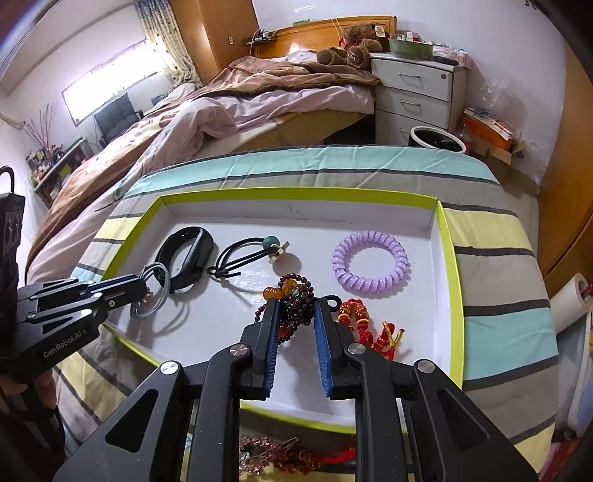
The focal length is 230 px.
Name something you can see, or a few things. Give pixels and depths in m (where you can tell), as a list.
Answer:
- purple coil band (371, 261)
- grey wire-loop bracelet (156, 293)
- red-gold trinket (364, 325): 0.119 m
- black wristband (190, 257): 0.171 m

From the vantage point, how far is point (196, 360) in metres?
0.135

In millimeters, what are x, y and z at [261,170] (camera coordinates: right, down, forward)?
(-40, -95, 264)

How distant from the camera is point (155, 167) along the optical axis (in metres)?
0.516

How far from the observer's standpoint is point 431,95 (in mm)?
678

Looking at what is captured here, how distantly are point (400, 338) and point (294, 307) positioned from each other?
0.209 ft

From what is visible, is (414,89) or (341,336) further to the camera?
(414,89)

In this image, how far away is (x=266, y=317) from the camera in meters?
0.099

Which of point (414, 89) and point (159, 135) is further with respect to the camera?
point (414, 89)

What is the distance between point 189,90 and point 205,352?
270.2cm

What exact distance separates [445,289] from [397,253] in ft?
0.150

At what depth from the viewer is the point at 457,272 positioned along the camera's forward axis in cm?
10.6

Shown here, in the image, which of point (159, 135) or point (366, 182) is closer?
point (366, 182)

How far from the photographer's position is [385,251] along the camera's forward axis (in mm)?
162

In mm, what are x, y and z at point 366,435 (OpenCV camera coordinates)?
(18, 46, 40)

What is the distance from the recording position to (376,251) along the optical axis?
163 mm

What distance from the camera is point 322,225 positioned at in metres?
0.189

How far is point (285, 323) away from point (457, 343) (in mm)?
92
